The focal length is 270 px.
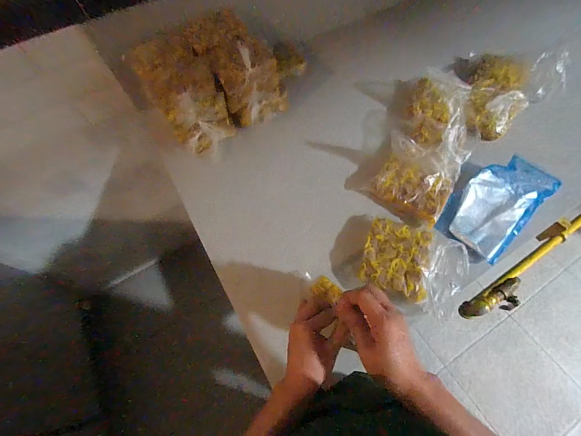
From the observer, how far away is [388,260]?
0.512 m

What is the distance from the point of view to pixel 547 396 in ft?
3.519

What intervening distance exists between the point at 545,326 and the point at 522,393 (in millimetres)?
299

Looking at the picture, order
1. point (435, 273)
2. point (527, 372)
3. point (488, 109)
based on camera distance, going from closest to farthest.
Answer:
point (435, 273) < point (488, 109) < point (527, 372)

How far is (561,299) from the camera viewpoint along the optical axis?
1.214 meters

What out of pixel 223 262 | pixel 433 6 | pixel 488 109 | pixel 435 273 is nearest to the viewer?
pixel 435 273

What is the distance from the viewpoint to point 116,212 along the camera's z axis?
3.397 feet

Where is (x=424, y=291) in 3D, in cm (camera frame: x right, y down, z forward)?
(23.9, 13.1, 48.5)

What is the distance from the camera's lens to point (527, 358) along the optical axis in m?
1.134

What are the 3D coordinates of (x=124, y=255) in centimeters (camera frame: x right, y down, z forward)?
(-70.7, 15.8, 115.4)

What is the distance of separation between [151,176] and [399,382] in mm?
1094

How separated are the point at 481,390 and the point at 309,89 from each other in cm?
137.5

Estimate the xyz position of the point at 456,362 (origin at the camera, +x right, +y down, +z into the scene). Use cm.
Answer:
(71.3, 61.9, 116.5)

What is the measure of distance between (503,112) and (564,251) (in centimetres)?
105.2

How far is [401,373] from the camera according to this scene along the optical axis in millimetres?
299

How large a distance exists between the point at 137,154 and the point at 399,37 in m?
0.997

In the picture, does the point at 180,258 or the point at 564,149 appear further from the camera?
the point at 180,258

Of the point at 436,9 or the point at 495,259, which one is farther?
the point at 436,9

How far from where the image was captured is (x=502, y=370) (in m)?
1.123

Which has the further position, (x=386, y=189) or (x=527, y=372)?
(x=527, y=372)

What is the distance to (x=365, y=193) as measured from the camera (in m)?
0.615

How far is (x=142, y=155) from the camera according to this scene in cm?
104.3

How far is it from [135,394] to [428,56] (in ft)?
4.504
